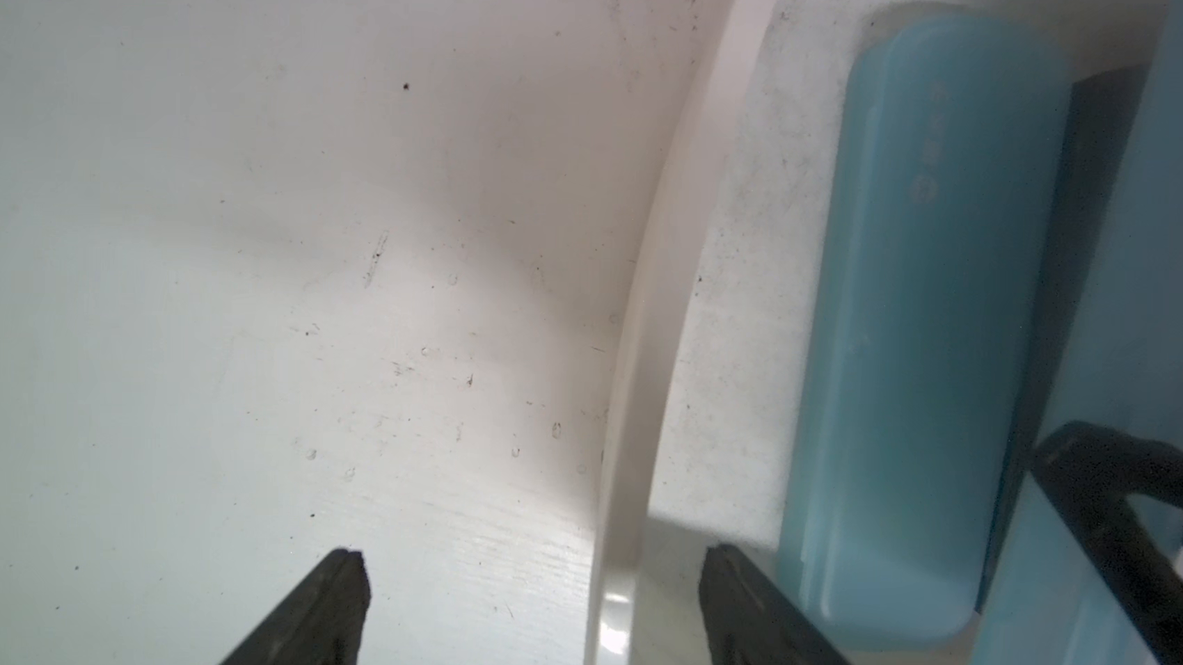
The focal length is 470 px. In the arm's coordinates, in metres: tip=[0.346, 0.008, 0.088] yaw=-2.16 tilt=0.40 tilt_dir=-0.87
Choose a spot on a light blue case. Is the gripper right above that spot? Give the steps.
Light blue case: at (956, 108)
Where the gripper would land: (515, 430)
Gap right in the picture ≈ 0.146 m
Gap up in the picture ≈ 0.105 m
Picture right, in the arm's axes = (cos(yaw), sin(yaw)) = (cos(-2.16), sin(-2.16)) = (-0.556, -0.831)
Picture up, in the arm's axes = (-sin(yaw), cos(yaw)) = (0.831, -0.556)
Move = gap right × picture right + gap up × picture up = 0.146 × (-0.556, -0.831) + 0.105 × (0.831, -0.556) = (0.006, -0.180) m
Goal = tip + move = (0.346, 0.008) + (0.006, -0.180) = (0.352, -0.172) m
Length of the move = √(0.006² + (-0.180)²) = 0.180 m
Lined up (within 0.02 m)? 0.180 ≥ 0.02, so no
